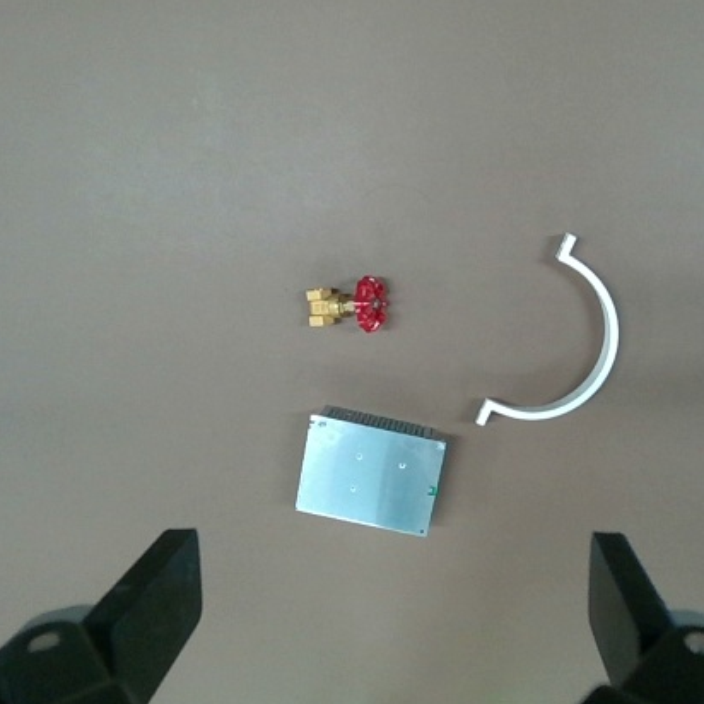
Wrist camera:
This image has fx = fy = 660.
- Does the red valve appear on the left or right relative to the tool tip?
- Left.
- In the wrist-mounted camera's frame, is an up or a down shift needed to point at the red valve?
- Up.
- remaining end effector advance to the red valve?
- Approximately 0.442 m.
